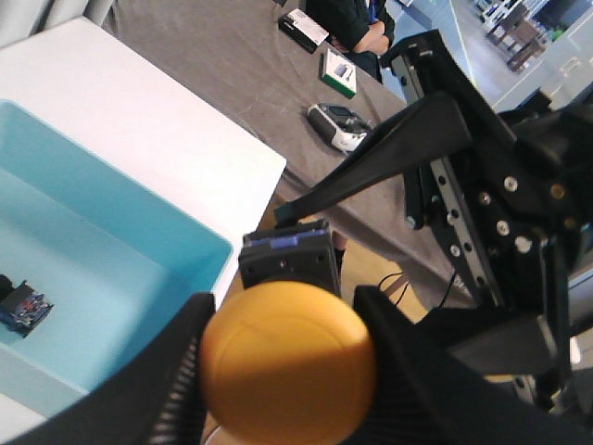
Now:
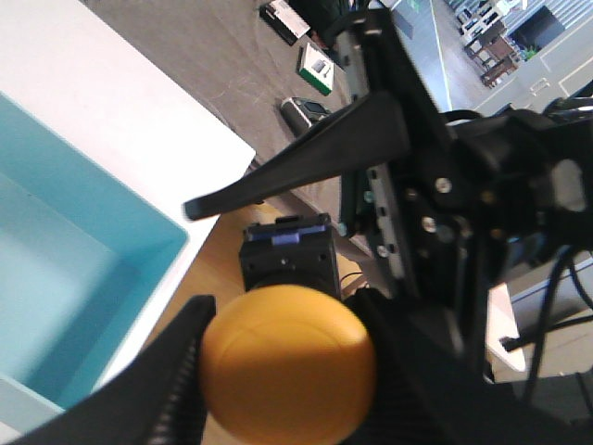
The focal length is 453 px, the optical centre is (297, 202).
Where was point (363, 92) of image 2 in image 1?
moved
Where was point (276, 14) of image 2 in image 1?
[294, 24]
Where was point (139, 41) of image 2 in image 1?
[167, 65]
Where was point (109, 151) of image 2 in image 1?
[150, 172]
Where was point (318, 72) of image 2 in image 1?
[340, 76]
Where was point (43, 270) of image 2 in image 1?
[100, 289]
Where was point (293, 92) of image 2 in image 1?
[318, 98]
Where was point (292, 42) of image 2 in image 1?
[312, 49]
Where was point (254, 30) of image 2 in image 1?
[274, 42]
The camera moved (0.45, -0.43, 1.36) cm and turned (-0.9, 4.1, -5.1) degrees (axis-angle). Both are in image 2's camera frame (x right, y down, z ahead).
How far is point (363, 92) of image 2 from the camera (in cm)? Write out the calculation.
In image 1: it moved, so can't triangulate
Depth ≈ 18.2 cm
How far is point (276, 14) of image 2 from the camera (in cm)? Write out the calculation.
In image 1: (294, 24)
Lens distortion: small
Corrected for the turn = (294, 24) rotated by (0.9, -4.1, 5.1) degrees = (278, 14)
Disparity in x = 278 - 276 = 2 px, too small to triangulate
Depth ≈ 139.5 cm
